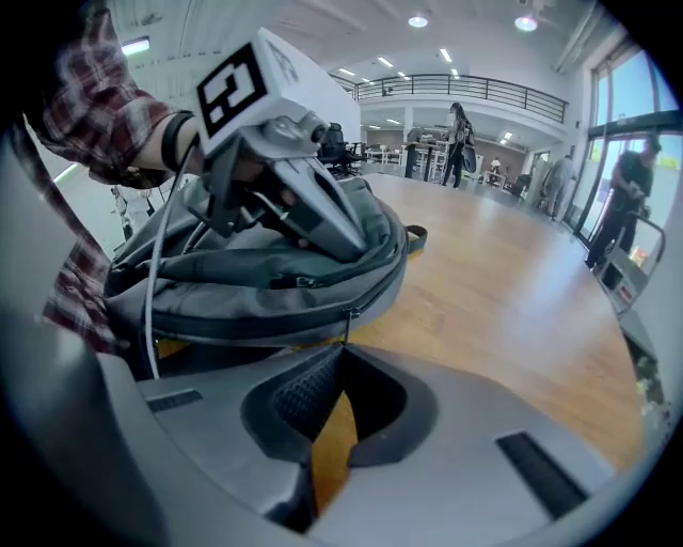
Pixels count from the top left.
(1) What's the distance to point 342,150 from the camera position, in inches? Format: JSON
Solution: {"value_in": 111.6}
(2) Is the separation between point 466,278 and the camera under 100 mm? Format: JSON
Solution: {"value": false}
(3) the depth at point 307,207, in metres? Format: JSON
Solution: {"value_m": 0.111}
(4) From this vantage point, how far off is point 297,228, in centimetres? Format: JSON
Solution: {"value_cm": 12.1}
